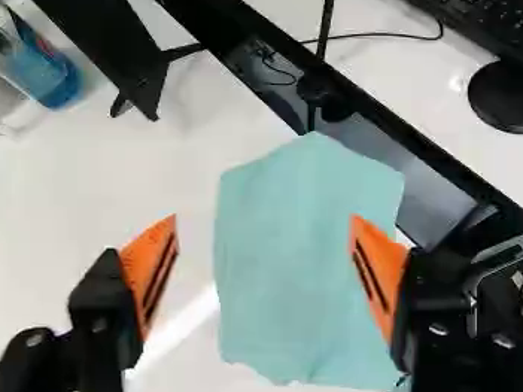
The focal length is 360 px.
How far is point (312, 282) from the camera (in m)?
0.330
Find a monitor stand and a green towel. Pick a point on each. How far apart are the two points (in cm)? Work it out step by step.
Monitor stand: at (517, 99), depth ≈ 36.9 cm
Green towel: at (295, 310), depth ≈ 32.7 cm
Gap in the image plane ≈ 31.1 cm
Depth gap = 36.9 − 32.7 = 4.2 cm
Straight-line distance = √(gap in the image plane² + depth gap²) = √(31.1² + 4.2²) = 31.4 cm
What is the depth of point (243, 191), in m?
0.378
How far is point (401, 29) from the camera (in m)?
0.432
